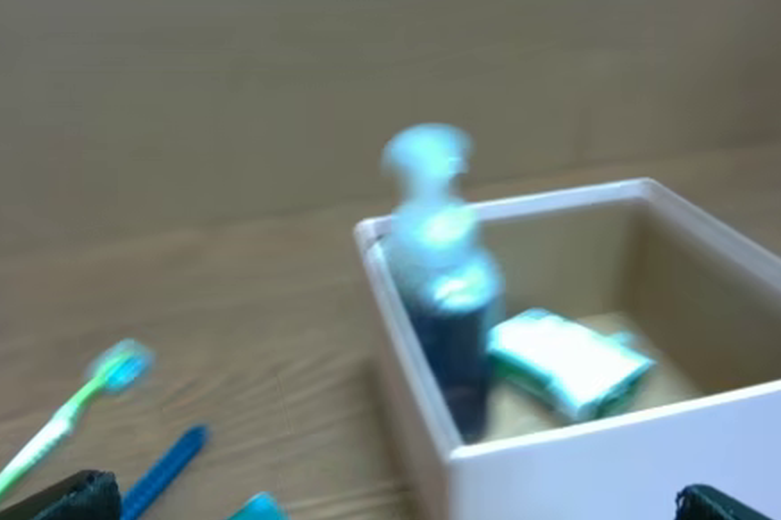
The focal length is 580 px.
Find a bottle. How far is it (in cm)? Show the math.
Location: (445, 270)
Edge pixels: (401, 294), (498, 271)
Size in the image = sqrt((498 - 401)**2 + (294 - 271)**2) = 100 px
Physical size ~ 5.0 cm
Distance = focal length * physical size / size in the image = 580 * 5.0 / 100 = 29.0 cm
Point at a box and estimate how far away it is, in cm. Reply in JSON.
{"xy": [774, 385], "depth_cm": 21.2}
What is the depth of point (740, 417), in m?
0.214
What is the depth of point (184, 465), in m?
0.324
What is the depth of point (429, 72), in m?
0.565
